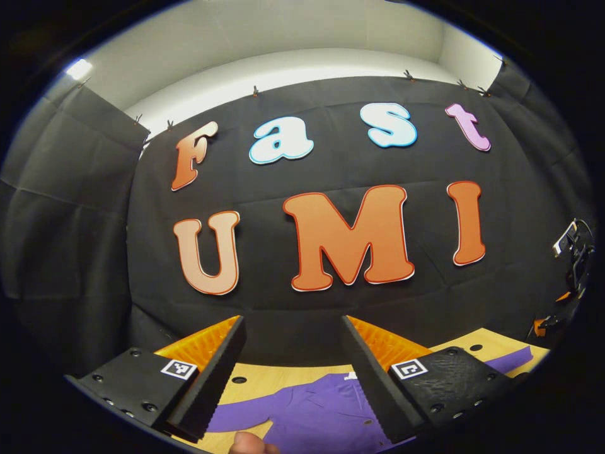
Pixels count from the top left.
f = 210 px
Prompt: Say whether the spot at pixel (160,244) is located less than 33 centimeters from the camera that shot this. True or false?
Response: false

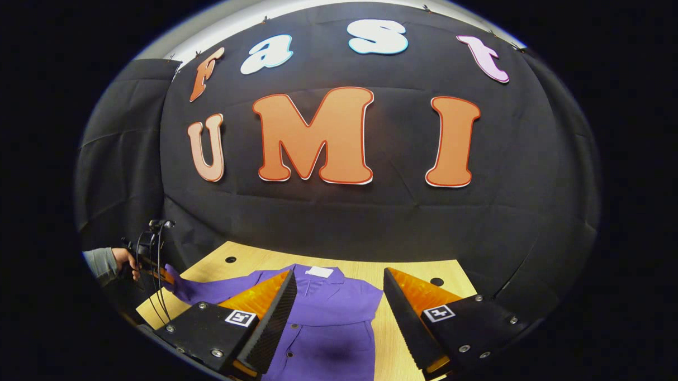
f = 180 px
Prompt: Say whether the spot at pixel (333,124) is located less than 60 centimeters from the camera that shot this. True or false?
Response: true

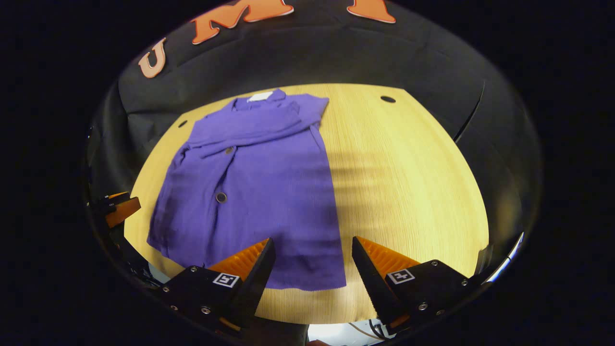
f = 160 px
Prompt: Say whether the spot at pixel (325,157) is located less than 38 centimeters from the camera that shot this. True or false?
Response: true

